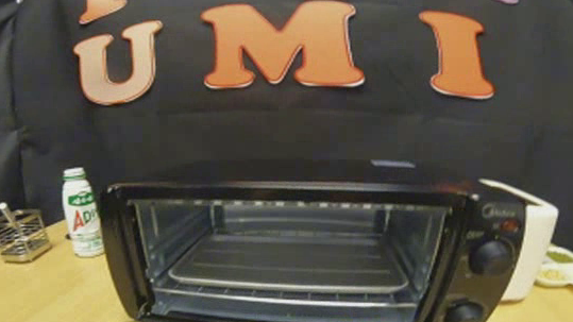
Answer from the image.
How far off is point (343, 270) from whoever took this picture? Roughly is fine.
34 cm
What is the depth value of point (496, 246)? Roughly is fine.
22 cm
Point (501, 178) — depth? Roughly is fine.
78 cm
Give an estimate of the distance between point (165, 27) and point (297, 270). Roughly is fine.
79 cm
Point (343, 270) from point (344, 141), distance? Roughly is fine.
52 cm
ok so point (39, 173) and point (297, 270), which one is further away from the camera in this shot
point (39, 173)
